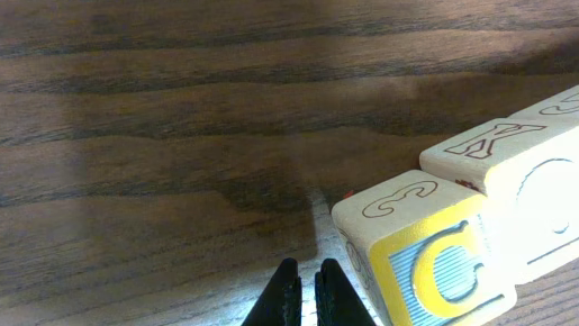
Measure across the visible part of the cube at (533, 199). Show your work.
Real size ≈ 4.0 cm
Edges: (494, 121), (565, 263)
Size in the image = √((565 − 494)² + (263 − 121)²) = 159 px
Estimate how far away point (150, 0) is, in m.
0.089
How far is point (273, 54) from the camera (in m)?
0.096
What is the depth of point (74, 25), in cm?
8.7
